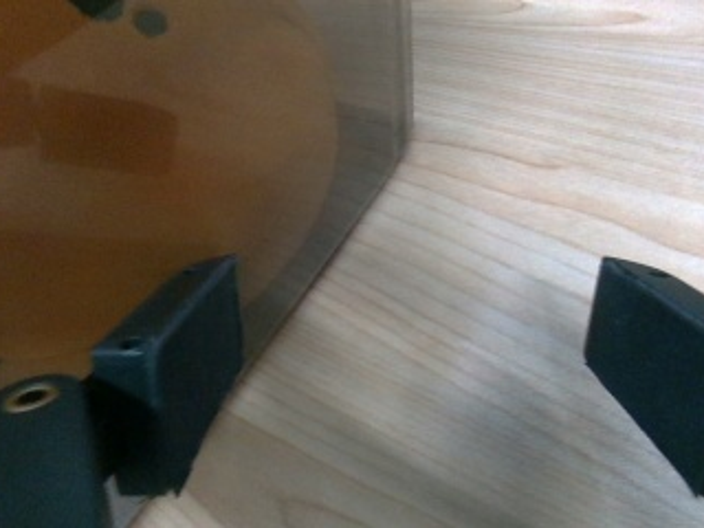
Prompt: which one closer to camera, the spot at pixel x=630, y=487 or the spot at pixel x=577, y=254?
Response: spot at pixel x=630, y=487

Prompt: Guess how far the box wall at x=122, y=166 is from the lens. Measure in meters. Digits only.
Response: 0.087

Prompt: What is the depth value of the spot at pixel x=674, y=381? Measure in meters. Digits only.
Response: 0.071

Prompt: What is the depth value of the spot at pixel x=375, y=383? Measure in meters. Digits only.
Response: 0.126

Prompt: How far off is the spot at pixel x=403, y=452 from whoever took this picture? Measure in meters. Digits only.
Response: 0.115

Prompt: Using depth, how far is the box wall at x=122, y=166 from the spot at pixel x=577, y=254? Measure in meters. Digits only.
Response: 0.118

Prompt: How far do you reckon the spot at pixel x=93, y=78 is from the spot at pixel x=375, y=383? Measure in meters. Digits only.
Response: 0.092

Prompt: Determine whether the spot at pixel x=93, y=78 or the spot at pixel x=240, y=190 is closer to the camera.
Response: spot at pixel x=93, y=78

